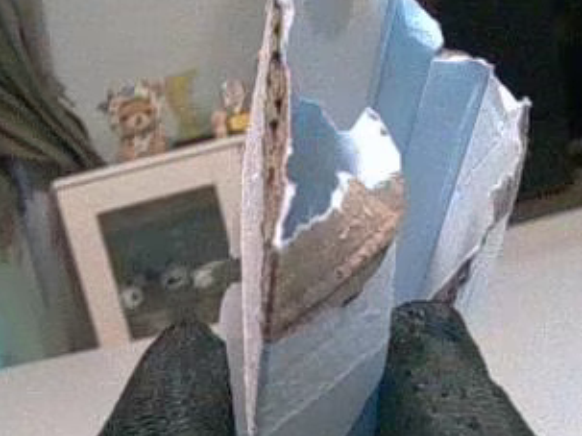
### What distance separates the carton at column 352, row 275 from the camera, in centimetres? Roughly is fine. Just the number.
7

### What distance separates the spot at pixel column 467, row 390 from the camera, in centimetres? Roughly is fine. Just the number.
7

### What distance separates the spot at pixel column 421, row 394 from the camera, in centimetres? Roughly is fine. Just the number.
7

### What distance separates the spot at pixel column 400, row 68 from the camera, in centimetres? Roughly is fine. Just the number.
10

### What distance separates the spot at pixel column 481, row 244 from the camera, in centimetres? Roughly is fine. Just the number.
10

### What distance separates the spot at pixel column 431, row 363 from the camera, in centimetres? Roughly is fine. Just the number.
8

